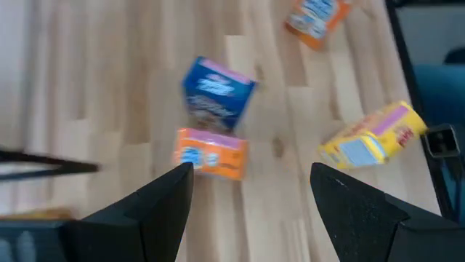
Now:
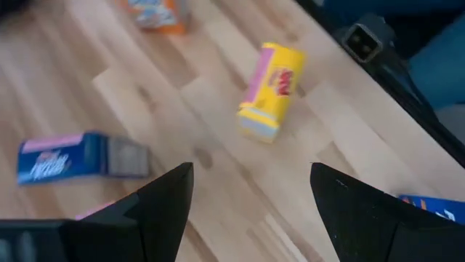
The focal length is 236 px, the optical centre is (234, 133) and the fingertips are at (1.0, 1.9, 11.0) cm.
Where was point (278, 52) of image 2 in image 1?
[410, 113]
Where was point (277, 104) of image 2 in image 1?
[393, 148]
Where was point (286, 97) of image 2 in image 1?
[400, 148]
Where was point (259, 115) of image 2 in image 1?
[376, 147]
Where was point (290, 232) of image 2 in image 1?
[310, 237]
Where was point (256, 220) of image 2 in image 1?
[291, 218]
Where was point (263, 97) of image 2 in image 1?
[386, 137]
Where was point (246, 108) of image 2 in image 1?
[370, 136]
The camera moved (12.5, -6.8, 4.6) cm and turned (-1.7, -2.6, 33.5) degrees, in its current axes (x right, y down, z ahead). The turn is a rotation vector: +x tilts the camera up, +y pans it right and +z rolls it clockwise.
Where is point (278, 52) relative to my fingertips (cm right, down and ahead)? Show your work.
In image 1: (410, 113)
Lens distortion: small
With the camera's turn undone = (410, 113) rotated by (1.7, 2.6, -33.5) degrees = (384, 4)
Shift in x = 384 - 278 = 106 px
Pixels from centre = 384 - 234 = 150 px
Depth = (focal length * move right - pixels from centre * move ahead) / shift = (236 * 12.5 - 150 * 4.6) / 106 = (2950 - 690) / 106 = 2260 / 106 = 21.3 cm
Right of the camera = (x - centre x) * depth / focal length = (278 - 234) * 21.3 / 236 = 4.0 cm
Down from the camera = (y - centre y) * depth / focal length = (52 - 133) * 21.3 / 236 = -7.3 cm
Offset = (right, down, depth) - fingertips = (4.0, -7.3, 21.3) - (1.0, 1.9, 11.0) = (3.0, -9.2, 10.3) cm
Between the fingers? no
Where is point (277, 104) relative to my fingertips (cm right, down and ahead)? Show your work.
In image 1: (393, 148)
Lens distortion: small
With the camera's turn undone = (393, 148) rotated by (1.7, 2.6, -33.5) degrees = (388, 45)
Shift in x = 388 - 277 = 111 px
Pixels from centre = 388 - 234 = 154 px
Depth = (focal length * move right - pixels from centre * move ahead) / shift = (236 * 12.5 - 154 * 4.6) / 111 = (2950 - 708.4) / 111 = 2241.6 / 111 = 20.2 cm
Right of the camera = (x - centre x) * depth / focal length = (277 - 234) * 20.2 / 236 = 3.7 cm
Down from the camera = (y - centre y) * depth / focal length = (104 - 133) * 20.2 / 236 = -2.5 cm
Offset = (right, down, depth) - fingertips = (3.7, -2.5, 20.2) - (1.0, 1.9, 11.0) = (2.7, -4.4, 9.2) cm
Between the fingers? no
